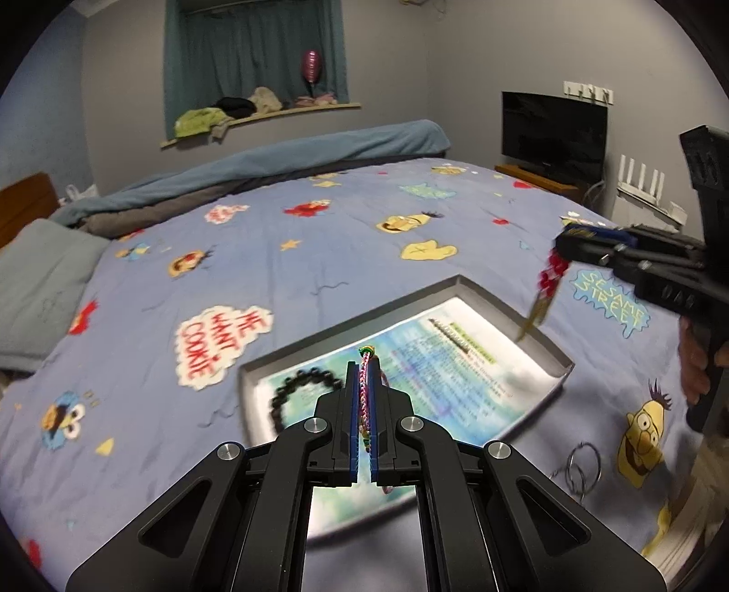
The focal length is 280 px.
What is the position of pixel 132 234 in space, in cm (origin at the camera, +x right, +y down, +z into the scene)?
(-85.2, -24.4, 74.7)

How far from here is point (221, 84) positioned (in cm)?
173.4

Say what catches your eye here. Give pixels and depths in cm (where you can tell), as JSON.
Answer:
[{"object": "TV", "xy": [553, 132], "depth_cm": 106.6}, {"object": "pink braided cord bracelet", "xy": [365, 386]}, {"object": "thin pearl hairpin", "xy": [450, 338], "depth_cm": 31.1}, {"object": "black bead bracelet", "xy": [303, 394]}, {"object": "grey tray", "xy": [515, 310]}, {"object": "blue cartoon-print bedspread", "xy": [319, 237], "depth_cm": 56.5}]

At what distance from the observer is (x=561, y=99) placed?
2.983 ft

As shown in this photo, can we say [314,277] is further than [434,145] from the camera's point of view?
No

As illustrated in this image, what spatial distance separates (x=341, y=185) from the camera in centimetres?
87.5

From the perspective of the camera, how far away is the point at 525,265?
1.360 ft

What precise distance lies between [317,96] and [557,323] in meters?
2.686

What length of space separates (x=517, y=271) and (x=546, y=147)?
1.359m

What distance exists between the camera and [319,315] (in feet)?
1.212

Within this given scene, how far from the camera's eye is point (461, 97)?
1.681m

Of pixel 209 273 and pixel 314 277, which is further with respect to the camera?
pixel 209 273

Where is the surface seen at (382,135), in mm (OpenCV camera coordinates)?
(81, -730, 1082)

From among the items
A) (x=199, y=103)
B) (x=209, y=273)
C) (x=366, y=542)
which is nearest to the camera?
(x=366, y=542)

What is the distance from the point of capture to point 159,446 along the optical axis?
212 millimetres

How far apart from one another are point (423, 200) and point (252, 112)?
1888 mm

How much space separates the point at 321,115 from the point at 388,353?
87.73 inches

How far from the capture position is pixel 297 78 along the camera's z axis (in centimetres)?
202.4
